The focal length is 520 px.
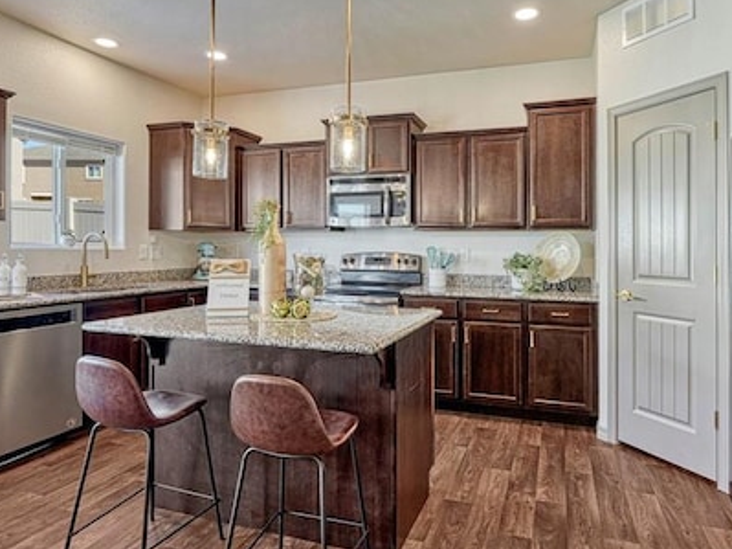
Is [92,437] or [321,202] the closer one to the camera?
[92,437]

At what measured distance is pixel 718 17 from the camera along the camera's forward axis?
2.65 meters

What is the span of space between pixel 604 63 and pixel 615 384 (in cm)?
220

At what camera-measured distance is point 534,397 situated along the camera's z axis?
12.6 feet

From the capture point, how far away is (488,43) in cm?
403

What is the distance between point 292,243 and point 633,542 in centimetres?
404

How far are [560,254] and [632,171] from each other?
110 centimetres

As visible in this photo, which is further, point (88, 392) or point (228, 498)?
point (228, 498)

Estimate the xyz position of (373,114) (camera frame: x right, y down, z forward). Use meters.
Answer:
(0.09, -1.57, 4.97)

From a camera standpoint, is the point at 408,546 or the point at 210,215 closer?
the point at 408,546

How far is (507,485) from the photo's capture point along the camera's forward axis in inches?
112

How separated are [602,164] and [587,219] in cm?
53

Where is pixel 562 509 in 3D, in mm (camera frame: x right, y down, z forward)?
(993, 1174, 2577)

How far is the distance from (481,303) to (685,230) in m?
1.53

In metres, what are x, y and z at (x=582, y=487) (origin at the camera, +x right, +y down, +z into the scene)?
(1.20, 1.16, 2.81)

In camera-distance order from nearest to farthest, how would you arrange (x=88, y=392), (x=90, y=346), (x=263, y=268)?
(x=88, y=392) → (x=263, y=268) → (x=90, y=346)

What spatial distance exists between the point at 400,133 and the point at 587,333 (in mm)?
2285

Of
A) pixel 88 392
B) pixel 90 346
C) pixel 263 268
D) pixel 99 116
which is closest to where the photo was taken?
pixel 88 392

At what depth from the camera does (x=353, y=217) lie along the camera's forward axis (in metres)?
4.76

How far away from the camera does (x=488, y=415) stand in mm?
4042

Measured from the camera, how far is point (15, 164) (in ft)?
13.4

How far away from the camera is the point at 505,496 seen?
8.96 ft

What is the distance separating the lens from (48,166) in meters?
4.35
